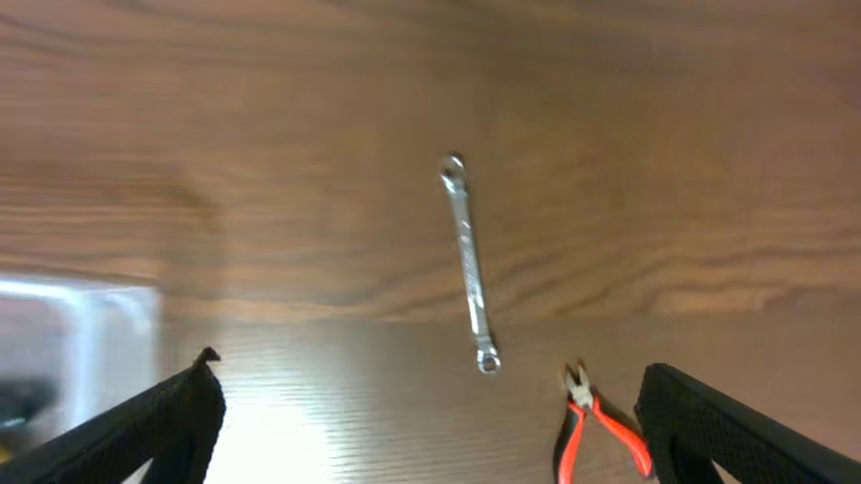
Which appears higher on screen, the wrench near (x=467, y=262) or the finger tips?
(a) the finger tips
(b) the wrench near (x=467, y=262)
(b) the wrench near (x=467, y=262)
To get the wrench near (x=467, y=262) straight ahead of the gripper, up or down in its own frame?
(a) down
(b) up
(a) down
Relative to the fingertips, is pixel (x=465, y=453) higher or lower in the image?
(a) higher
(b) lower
(b) lower
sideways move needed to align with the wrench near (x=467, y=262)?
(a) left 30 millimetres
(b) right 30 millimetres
(b) right 30 millimetres
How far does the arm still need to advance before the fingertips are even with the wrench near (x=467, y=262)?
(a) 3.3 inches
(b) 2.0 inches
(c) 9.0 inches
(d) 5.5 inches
(c) 9.0 inches
